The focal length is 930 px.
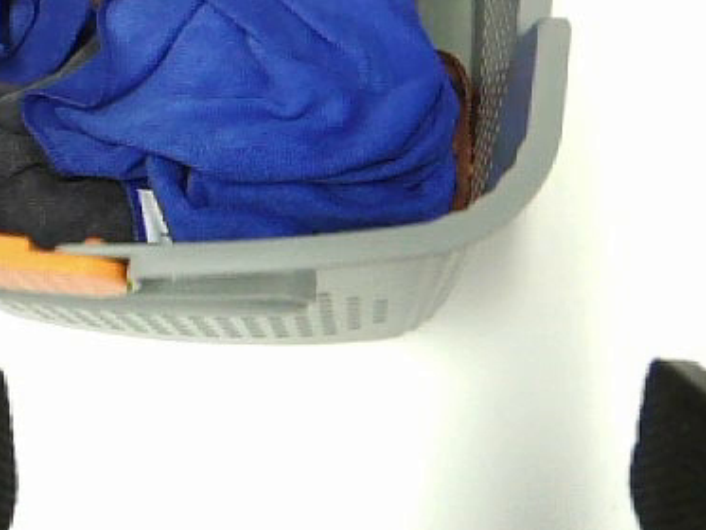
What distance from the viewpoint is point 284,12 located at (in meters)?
0.404

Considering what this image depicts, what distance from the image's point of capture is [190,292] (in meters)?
0.283

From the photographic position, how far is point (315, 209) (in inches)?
15.35

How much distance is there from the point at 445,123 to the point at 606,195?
0.102 metres

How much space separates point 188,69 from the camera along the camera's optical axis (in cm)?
39.6

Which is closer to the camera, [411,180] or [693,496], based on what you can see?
[693,496]

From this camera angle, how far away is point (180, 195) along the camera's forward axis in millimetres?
381

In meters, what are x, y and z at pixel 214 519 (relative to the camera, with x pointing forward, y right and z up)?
(0.424, -0.061, -0.112)

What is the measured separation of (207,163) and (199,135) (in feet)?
0.044

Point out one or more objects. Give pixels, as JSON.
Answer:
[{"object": "grey basket", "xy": [292, 303]}]

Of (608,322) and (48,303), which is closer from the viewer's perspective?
(48,303)

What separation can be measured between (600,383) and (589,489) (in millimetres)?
47

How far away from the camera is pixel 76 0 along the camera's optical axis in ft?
1.393

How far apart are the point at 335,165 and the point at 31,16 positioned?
16.9 cm

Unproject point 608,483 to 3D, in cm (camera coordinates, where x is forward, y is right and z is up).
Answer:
(42.5, 11.1, -9.5)

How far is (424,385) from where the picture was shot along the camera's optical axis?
437 millimetres

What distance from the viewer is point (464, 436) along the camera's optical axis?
0.431 m

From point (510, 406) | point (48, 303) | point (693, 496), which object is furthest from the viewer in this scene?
point (510, 406)
